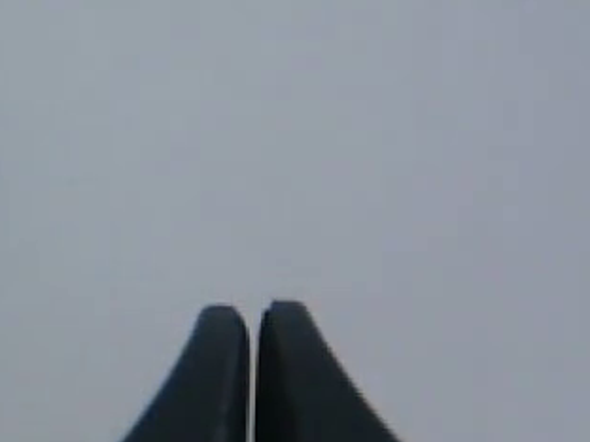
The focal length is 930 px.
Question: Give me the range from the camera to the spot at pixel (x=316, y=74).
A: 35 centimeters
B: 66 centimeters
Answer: B

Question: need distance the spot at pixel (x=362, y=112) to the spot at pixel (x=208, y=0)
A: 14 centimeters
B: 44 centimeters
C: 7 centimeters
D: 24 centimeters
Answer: A

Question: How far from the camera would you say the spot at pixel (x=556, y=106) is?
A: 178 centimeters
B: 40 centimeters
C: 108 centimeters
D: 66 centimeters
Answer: D

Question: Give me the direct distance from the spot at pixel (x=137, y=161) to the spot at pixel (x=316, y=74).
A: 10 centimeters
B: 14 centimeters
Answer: B

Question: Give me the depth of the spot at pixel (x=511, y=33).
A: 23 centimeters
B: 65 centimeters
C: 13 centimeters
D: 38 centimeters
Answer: B

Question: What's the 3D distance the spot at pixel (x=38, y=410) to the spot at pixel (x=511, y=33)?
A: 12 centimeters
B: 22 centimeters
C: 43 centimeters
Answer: C

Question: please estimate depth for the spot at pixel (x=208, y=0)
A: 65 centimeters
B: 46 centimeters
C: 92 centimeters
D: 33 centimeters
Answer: A

